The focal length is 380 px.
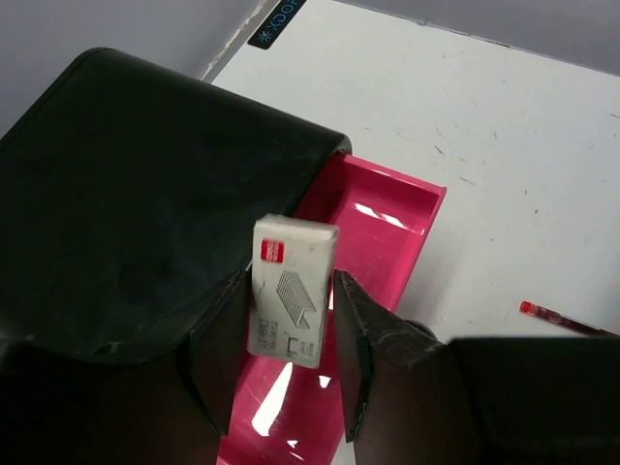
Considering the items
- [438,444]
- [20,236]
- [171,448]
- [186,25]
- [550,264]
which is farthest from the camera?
[186,25]

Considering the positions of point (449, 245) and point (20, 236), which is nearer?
point (20, 236)

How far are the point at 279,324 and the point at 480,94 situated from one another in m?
0.392

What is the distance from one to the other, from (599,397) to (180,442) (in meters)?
0.071

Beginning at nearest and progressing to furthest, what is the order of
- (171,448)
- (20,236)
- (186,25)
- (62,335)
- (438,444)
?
(438,444) < (171,448) < (62,335) < (20,236) < (186,25)

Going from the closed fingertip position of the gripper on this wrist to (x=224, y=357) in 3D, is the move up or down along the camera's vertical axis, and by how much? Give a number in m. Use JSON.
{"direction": "down", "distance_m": 0.018}

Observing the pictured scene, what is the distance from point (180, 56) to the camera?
0.462m

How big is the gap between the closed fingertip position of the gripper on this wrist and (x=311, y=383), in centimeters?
8.0

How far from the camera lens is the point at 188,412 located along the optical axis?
0.078 m

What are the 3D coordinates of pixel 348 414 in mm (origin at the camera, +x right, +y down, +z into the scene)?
(11, 44, 94)

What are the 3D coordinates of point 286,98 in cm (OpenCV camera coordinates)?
(-2.0, -16.4, 45.3)

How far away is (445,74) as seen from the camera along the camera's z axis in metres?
0.434

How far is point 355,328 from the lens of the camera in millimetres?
87

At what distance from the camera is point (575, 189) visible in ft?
1.183

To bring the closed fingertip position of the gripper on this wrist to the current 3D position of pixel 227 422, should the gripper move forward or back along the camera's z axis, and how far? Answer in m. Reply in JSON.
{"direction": "back", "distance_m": 0.036}

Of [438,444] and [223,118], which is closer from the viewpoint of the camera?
[438,444]

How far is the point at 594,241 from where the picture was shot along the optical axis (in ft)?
1.115

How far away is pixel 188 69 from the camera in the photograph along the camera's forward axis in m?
0.481

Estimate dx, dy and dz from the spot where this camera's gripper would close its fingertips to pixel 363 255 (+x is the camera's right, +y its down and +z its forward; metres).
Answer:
(0.042, -0.005, 0.077)

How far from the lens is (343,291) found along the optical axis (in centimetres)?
11.8

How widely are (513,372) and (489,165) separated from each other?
1.313 feet

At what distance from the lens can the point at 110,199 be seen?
0.674 ft

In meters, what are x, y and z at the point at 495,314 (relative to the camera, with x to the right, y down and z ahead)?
(0.168, 0.068, 0.329)

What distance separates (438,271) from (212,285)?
23.9 centimetres

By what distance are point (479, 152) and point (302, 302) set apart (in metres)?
0.331

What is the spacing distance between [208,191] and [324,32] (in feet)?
1.254

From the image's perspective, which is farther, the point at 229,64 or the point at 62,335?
the point at 229,64
